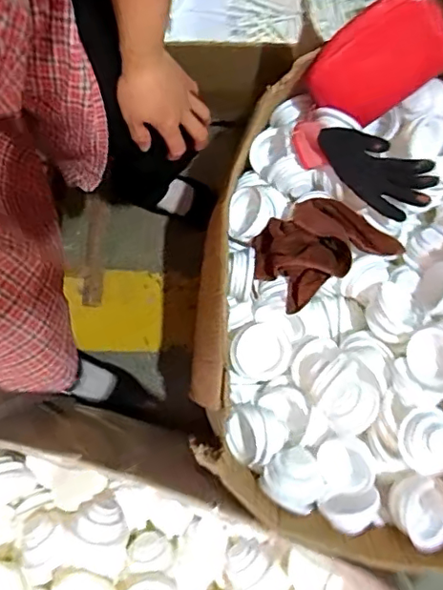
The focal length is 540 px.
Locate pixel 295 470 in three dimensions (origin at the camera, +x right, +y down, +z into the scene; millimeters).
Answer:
(92, 212, 676)

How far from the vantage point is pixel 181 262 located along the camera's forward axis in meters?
1.048

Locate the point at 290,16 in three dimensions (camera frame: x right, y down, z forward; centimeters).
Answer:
(14.5, -58.6, 109.3)

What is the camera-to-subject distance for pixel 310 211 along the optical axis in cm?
70.6

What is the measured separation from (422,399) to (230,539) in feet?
1.217

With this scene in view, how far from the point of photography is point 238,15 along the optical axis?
1.111m

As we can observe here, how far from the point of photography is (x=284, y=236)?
0.679 m

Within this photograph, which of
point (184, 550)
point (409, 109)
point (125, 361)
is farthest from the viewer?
point (125, 361)

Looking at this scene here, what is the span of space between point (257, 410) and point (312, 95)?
425 millimetres

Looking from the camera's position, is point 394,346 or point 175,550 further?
point 175,550

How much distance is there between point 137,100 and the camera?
55.2cm

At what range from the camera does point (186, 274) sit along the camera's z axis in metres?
1.045

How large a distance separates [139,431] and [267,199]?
0.380 m

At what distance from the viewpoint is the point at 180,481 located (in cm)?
69.4

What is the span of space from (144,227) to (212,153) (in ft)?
0.652

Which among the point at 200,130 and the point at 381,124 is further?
the point at 381,124

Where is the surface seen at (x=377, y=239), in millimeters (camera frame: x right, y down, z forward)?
(213, -76, 721)

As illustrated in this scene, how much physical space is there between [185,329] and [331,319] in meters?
0.348

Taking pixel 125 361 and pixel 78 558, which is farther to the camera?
pixel 125 361

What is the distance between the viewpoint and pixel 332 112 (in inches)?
27.84

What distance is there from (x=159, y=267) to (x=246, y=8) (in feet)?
1.900

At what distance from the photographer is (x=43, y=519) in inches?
30.26

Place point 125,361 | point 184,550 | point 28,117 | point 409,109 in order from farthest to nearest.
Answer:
point 125,361 > point 184,550 > point 409,109 > point 28,117
